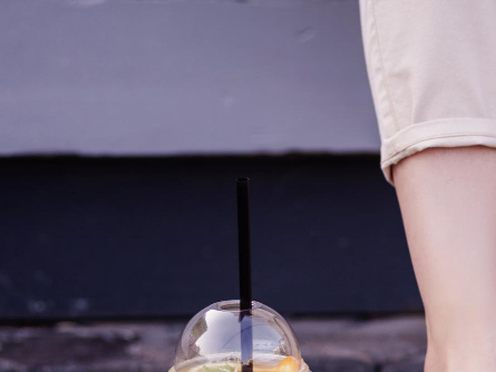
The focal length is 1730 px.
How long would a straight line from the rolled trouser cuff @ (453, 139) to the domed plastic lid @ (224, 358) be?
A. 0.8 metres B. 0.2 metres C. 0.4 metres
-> B. 0.2 metres
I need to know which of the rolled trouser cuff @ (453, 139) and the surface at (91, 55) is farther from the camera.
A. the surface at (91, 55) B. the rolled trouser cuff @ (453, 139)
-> A. the surface at (91, 55)
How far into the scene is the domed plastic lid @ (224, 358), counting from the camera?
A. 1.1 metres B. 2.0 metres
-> A. 1.1 metres
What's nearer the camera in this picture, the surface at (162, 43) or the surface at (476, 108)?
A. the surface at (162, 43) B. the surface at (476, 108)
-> B. the surface at (476, 108)
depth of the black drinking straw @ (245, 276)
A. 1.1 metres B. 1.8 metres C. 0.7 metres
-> A. 1.1 metres
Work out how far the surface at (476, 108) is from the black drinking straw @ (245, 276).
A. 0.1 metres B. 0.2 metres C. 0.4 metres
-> B. 0.2 metres
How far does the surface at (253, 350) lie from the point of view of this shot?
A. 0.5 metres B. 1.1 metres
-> B. 1.1 metres
